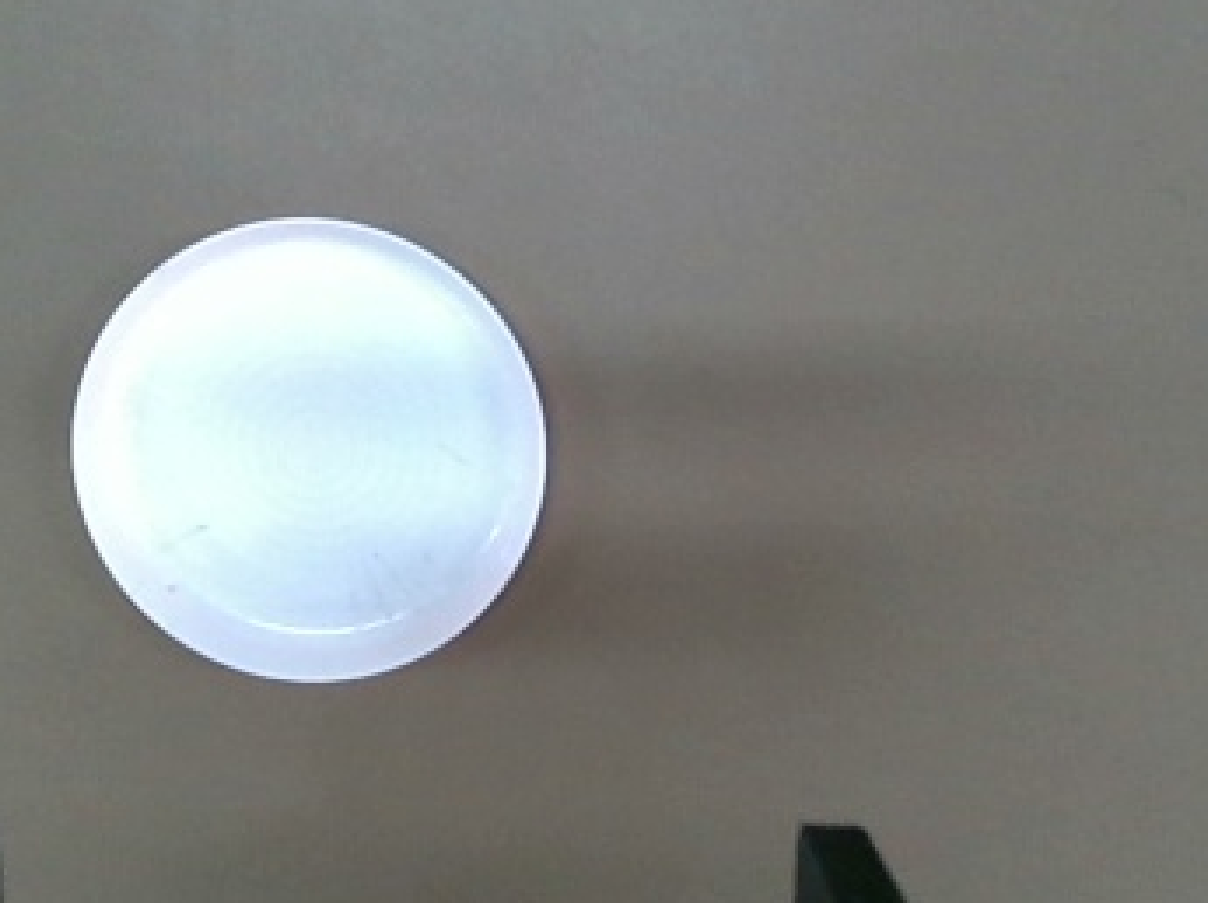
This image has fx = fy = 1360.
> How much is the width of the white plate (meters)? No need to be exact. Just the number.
0.18
